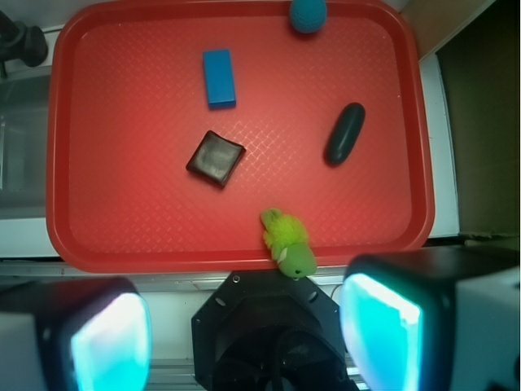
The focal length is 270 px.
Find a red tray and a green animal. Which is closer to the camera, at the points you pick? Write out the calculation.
Red tray: at (74, 162), depth ≈ 29.0 cm
Green animal: at (290, 244), depth ≈ 25.2 cm
Comparison: 25.2 < 29.0
Answer: green animal
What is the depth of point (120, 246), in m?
0.286
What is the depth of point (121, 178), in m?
0.290
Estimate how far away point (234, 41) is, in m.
0.300
